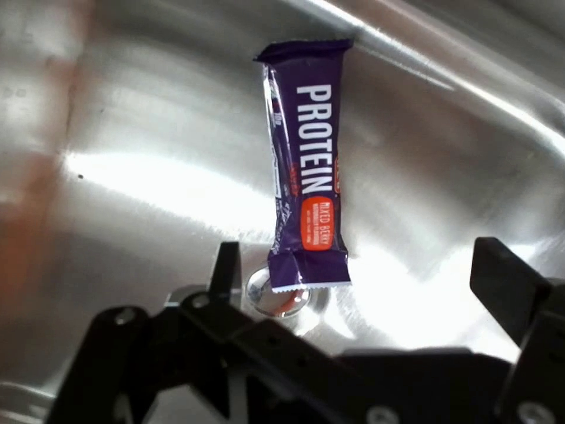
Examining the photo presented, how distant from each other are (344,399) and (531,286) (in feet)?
0.271

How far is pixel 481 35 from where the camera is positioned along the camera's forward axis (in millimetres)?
190

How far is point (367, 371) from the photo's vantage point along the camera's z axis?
3.61 inches

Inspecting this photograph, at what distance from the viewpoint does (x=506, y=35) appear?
0.190 meters

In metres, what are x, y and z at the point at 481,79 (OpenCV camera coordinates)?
(0.090, -0.060, 0.197)

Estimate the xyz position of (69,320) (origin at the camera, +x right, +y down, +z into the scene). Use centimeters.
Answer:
(-11.7, 6.0, 23.5)

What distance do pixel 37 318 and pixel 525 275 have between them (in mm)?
231

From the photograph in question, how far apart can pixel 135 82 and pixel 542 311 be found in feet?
0.572

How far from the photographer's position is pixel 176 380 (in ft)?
0.381

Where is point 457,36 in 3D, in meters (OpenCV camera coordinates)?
(0.076, -0.076, 0.189)

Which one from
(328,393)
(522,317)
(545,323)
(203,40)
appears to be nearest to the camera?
(328,393)

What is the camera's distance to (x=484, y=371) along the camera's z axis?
0.303 ft

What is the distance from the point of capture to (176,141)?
200 mm

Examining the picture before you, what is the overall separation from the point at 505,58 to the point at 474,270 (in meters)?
0.100

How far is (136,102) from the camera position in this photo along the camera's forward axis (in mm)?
194

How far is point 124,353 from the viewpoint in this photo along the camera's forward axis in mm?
95

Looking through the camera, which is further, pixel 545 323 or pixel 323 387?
pixel 545 323

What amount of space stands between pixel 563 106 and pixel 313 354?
0.187 meters

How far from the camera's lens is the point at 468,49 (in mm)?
192

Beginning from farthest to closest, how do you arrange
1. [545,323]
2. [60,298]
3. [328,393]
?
[60,298], [545,323], [328,393]

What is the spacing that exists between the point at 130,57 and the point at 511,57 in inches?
6.60

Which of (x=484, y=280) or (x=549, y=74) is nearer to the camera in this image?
(x=484, y=280)
